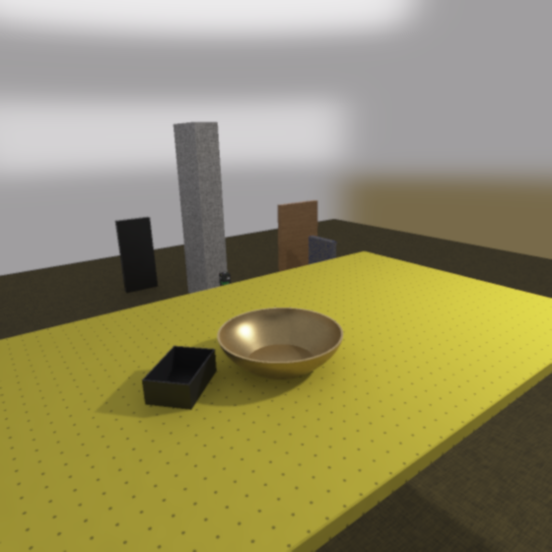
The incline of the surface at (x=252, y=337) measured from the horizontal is 43°.
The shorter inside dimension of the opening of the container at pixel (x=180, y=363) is 80 mm.
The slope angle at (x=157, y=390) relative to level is 90°.
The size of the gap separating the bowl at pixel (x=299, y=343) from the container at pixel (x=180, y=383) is 11 mm.
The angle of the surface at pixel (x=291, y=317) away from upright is 30°.
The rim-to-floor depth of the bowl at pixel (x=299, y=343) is 63 mm.
